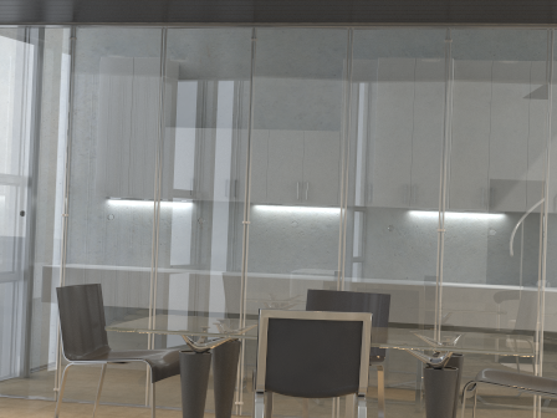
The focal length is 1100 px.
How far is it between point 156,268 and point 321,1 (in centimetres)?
227

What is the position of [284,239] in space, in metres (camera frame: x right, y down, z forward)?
(0.04, 0.21, 7.54)

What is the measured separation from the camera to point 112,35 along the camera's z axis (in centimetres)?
785

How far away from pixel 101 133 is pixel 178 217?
2.69 feet

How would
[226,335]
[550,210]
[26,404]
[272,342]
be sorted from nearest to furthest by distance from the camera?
[272,342] → [226,335] → [550,210] → [26,404]

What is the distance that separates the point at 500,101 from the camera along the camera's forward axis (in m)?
7.26

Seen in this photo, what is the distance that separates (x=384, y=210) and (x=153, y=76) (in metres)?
1.90

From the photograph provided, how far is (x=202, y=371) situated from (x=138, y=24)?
2945mm

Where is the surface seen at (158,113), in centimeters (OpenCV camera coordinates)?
(-85, -67, 779)

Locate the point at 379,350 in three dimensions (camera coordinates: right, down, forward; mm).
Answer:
(617, 858, 6702)

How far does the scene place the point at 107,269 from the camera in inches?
308

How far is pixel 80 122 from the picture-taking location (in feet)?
25.8

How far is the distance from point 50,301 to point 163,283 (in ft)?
2.76

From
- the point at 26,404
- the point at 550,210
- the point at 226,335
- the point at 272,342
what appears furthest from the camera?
the point at 26,404

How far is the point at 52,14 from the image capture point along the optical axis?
7566 millimetres

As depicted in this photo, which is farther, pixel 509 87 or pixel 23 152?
pixel 23 152

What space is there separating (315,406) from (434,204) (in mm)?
1589

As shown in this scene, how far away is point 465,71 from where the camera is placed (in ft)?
23.9

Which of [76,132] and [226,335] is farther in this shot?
[76,132]

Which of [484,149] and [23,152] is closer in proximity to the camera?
[484,149]

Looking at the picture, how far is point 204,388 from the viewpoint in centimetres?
591

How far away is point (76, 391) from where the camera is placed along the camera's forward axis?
25.7ft

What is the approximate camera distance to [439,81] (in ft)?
24.0
